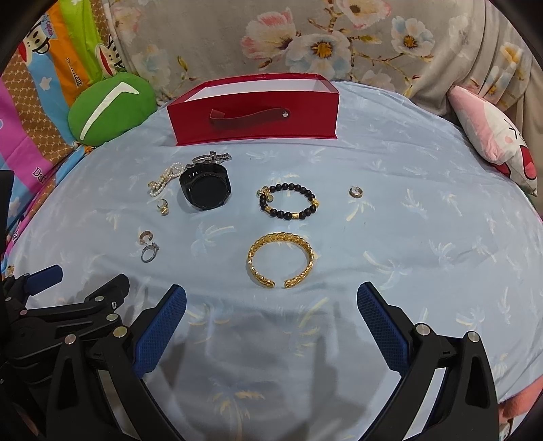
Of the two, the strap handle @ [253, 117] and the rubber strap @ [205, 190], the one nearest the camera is the rubber strap.
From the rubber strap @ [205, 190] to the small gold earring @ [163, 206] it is eight centimetres.
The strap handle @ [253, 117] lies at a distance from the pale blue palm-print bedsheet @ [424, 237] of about thirty-one centimetres.
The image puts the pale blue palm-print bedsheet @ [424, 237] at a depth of twenty centimetres.
